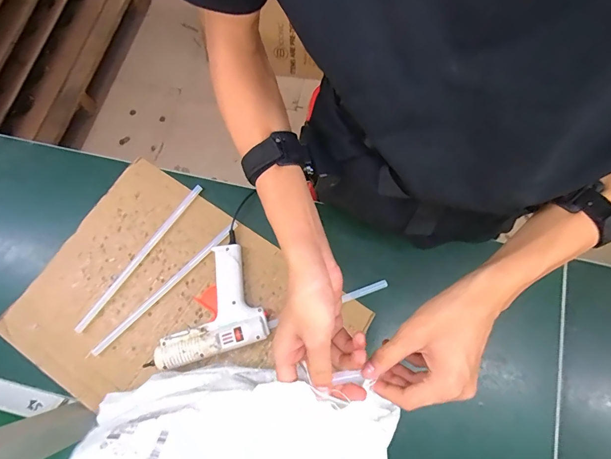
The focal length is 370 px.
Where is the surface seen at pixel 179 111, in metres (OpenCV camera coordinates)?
(-0.520, -0.486, 1.518)

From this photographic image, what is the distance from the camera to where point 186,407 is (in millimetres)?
349

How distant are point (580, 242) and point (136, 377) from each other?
60.3cm

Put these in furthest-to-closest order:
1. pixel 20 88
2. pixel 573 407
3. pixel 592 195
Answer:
1. pixel 20 88
2. pixel 573 407
3. pixel 592 195

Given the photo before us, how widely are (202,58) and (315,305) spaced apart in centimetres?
161.1

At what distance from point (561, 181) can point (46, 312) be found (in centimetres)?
72.0

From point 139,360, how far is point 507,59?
61.5 centimetres

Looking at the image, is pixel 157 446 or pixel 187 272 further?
pixel 187 272

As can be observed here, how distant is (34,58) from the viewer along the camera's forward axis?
1.300 meters

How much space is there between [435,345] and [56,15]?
170.2 cm

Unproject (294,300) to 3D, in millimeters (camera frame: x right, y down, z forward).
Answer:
(-10, 65, 341)

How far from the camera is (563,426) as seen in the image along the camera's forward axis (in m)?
0.563

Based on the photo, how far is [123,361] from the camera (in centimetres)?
59.2

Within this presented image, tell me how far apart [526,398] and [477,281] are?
38.7 cm

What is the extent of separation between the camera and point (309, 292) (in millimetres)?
337

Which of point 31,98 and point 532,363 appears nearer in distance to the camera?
point 532,363

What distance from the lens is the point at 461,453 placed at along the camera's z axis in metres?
0.565

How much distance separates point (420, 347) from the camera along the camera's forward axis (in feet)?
1.088

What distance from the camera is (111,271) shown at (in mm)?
627

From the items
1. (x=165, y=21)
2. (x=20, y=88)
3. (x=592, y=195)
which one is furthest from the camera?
(x=165, y=21)

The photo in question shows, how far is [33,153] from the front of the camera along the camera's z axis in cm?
68.1

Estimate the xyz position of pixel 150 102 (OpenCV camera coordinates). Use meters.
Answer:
(-0.644, -0.526, 1.525)

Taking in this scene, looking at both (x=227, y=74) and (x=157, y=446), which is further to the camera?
(x=227, y=74)
